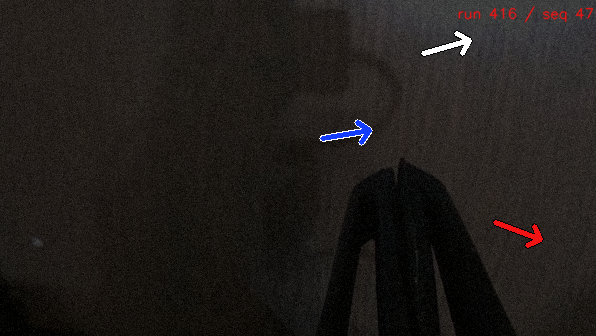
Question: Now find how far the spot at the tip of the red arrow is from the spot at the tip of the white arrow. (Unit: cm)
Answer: 17.6 centimeters

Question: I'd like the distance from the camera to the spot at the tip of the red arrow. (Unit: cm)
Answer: 47.9 centimeters

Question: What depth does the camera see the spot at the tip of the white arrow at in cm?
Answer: 43.3 centimeters

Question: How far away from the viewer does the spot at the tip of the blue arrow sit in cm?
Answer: 46.3 centimeters

